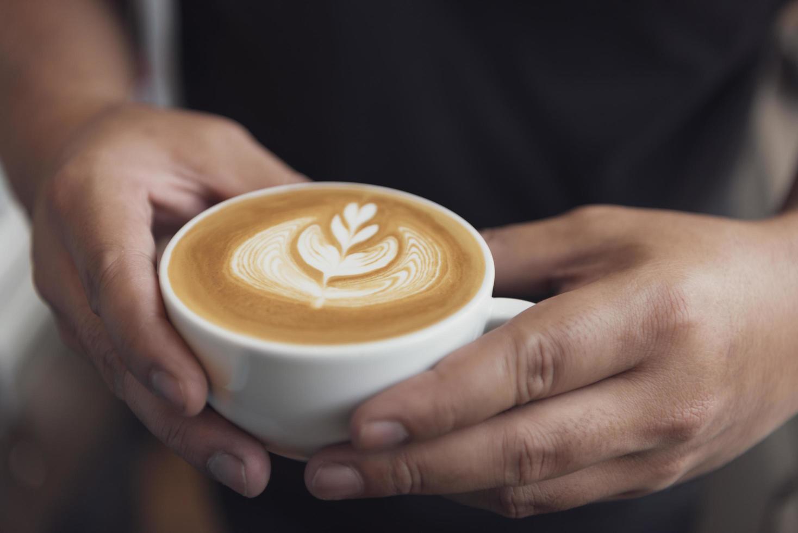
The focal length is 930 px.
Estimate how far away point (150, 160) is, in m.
0.365
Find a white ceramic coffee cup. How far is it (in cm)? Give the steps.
Pixel: (318, 373)
Edge pixels: (210, 380), (529, 303)
Span in pixels = sqrt((529 - 210)**2 + (380 - 303)**2) = 328 px
Physical span ~ 9.8 cm
Distance = focal length * physical span / span in pixels = 930 * 9.8 / 328 = 27.8 cm
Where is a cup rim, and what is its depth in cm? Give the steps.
Pixel: (301, 346)
Edge pixels: (160, 286), (493, 279)
Span in pixels = sqrt((493 - 160)**2 + (286 - 279)**2) = 333 px
Physical span ~ 9.9 cm
Distance = focal length * physical span / span in pixels = 930 * 9.9 / 333 = 27.6 cm
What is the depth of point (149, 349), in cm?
28.4
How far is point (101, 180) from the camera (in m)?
0.341
